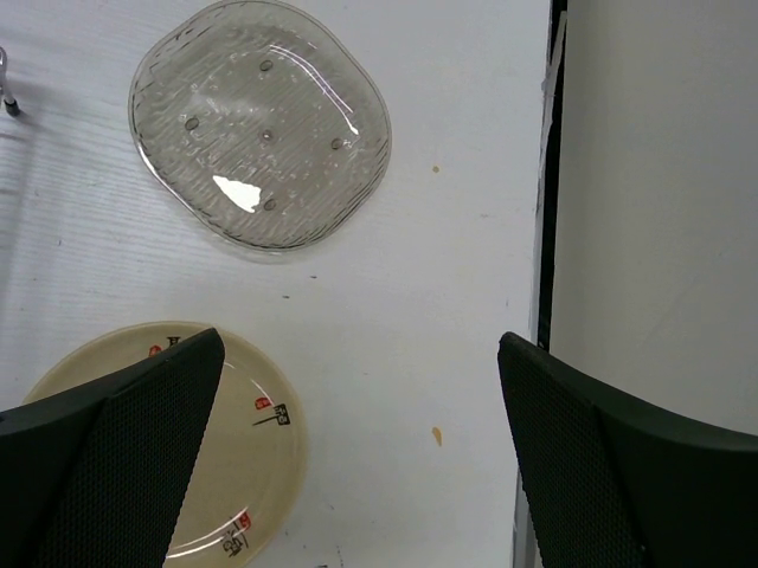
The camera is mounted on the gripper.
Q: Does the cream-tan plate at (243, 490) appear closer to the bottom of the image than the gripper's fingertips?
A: Yes.
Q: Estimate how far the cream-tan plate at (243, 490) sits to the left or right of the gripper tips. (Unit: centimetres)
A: Left: 7.6 cm.
